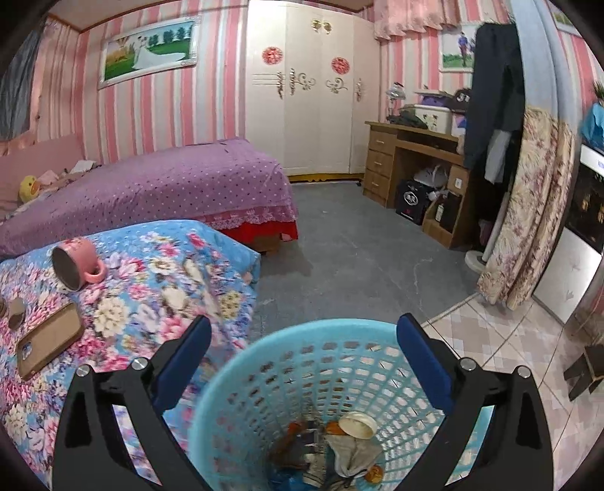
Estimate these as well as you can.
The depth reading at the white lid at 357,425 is 0.27 m.
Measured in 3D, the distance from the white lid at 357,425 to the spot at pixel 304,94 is 2.55 m.
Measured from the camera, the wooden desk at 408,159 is 1.72 m away.
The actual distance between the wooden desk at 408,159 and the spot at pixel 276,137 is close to 1.29 m.
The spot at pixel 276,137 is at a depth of 2.17 m.
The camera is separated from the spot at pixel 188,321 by 0.23 m.
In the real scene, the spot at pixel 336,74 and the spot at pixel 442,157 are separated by 1.59 m, point to point.
